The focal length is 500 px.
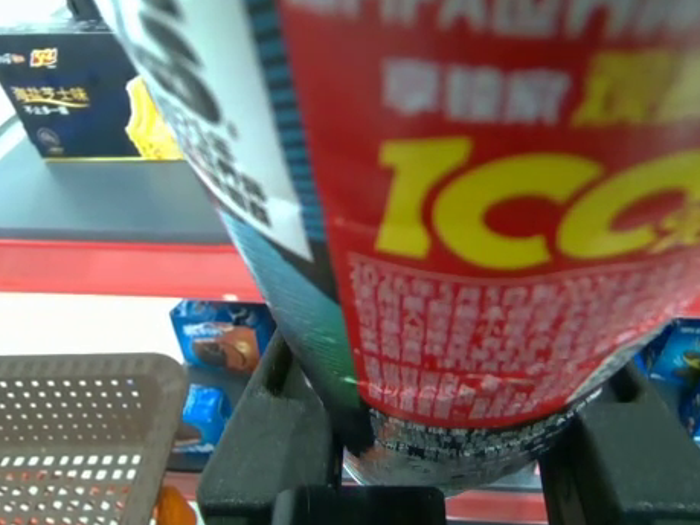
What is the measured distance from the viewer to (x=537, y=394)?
0.183ft

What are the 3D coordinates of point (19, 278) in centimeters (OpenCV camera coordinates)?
(-23.7, 1.2, 38.4)

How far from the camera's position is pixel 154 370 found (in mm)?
337

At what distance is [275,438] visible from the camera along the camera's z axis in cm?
7.5

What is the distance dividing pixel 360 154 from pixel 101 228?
379 mm

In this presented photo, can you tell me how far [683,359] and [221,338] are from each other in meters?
0.593

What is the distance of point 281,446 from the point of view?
0.241 ft

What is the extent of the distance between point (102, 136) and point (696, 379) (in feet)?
2.348

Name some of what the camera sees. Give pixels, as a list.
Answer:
- mesh basket [40, 435]
- red can [513, 206]

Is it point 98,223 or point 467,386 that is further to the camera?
point 98,223

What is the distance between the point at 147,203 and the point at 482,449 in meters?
0.366

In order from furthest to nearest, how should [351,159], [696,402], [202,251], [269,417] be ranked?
[696,402]
[202,251]
[269,417]
[351,159]

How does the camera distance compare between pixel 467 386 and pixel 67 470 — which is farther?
pixel 67 470

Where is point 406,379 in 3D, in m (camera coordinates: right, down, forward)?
(0.006, 0.013, 0.055)

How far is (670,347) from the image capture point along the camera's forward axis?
0.611 meters

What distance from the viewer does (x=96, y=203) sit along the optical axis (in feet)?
1.282

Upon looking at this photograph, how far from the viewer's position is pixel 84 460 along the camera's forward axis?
36.8cm

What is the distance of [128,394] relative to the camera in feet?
1.123
